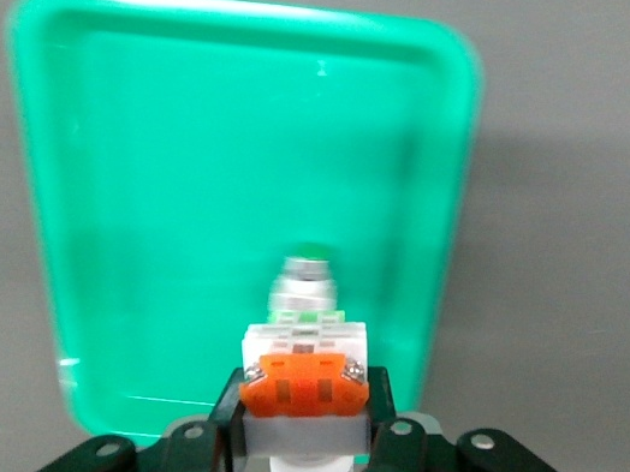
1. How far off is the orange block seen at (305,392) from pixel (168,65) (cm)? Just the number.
23.7
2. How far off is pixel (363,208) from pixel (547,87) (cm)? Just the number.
14.0
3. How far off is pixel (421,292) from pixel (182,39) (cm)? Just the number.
22.2
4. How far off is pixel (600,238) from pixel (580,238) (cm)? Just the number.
1.5
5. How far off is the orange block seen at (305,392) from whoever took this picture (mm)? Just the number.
133
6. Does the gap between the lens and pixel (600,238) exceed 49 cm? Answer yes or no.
no
